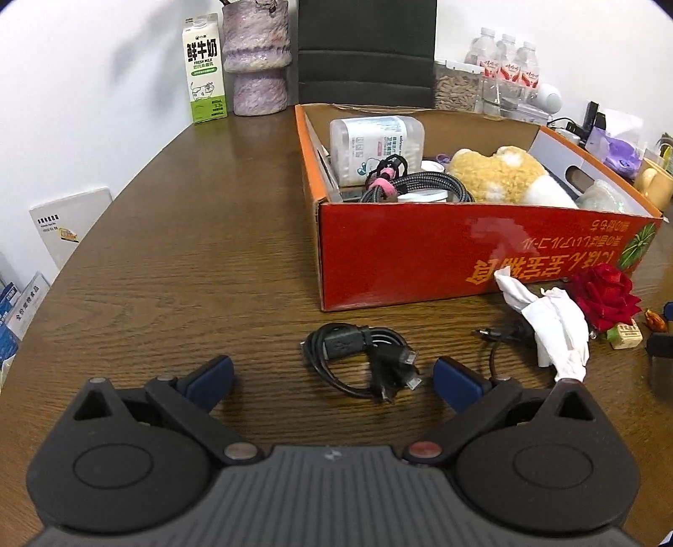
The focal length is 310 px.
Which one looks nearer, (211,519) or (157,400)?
(211,519)

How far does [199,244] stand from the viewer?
238mm

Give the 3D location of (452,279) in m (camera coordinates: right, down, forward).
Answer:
(0.070, -0.001, 0.176)

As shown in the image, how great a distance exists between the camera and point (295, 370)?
16.0 cm

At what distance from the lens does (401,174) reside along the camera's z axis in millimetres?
282

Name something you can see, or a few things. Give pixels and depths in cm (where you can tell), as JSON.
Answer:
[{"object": "open red cardboard box", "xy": [463, 253], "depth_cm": 16.1}, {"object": "coiled black USB cable", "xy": [358, 358]}, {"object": "clear plastic container", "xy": [374, 143]}, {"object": "pink tie", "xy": [383, 186]}, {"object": "brown wood-grain desk", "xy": [168, 253], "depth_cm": 23.1}]

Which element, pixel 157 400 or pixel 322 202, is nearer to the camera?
pixel 157 400

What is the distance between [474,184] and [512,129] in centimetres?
19.8

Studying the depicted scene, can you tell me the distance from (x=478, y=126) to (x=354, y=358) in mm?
330

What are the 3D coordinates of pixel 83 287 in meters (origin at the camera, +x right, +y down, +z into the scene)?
(-0.210, 0.005, 0.203)

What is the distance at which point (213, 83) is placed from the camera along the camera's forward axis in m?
0.50

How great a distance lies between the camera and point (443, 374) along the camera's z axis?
127 millimetres

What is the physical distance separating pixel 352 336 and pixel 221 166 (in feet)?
0.99

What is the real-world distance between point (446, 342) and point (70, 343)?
0.831ft

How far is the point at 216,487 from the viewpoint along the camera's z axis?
0.05m

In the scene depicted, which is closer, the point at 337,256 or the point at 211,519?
the point at 211,519

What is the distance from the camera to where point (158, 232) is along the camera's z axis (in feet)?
0.84

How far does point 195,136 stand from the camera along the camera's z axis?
46.5cm
